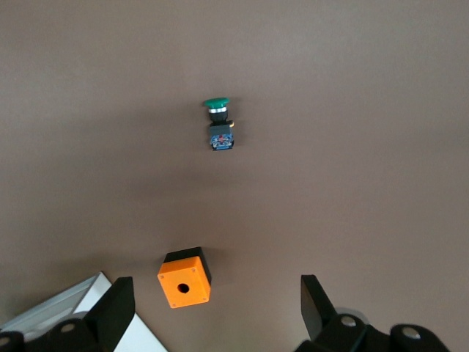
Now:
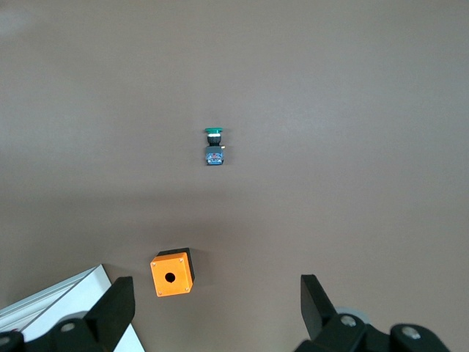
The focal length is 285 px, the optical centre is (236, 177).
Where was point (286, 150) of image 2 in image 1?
[318, 121]
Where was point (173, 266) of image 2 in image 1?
[185, 276]
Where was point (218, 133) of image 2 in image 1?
[224, 107]
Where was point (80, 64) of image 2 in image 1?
[14, 20]
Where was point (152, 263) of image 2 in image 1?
[159, 275]
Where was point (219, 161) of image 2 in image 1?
[228, 145]
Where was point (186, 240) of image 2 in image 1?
[196, 238]
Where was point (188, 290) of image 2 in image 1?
[206, 299]
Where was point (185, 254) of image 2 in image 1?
[197, 258]
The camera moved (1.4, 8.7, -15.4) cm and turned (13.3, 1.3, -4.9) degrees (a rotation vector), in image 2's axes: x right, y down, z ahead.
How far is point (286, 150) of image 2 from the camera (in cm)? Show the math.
Match in image 1: (318, 121)
Lens distortion: small
With the camera's turn undone = (318, 121) rotated by (-13.3, -1.3, 4.9) degrees = (311, 195)
Disparity in y = 195 - 150 = 45 px
Pixels from centre = 195 - 177 = 18 px
Depth = (focal length * move down - pixels from centre * move ahead) / disparity = (285 * 8.7 - 18 * (-15.4)) / 45 = (2479.5 - (-277.2)) / 45 = 2756.7 / 45 = 61.3 cm
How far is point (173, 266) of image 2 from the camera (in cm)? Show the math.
Match in image 1: (185, 276)
Lens distortion: small
With the camera's turn undone = (185, 276) rotated by (-13.3, -1.3, 4.9) degrees = (159, 353)
Disparity in y = 353 - 266 = 87 px
Pixels from centre = 353 - 177 = 176 px
Depth = (focal length * move down - pixels from centre * move ahead) / disparity = (285 * 8.7 - 176 * (-15.4)) / 87 = (2479.5 - (-2710.4)) / 87 = 5189.9 / 87 = 59.7 cm
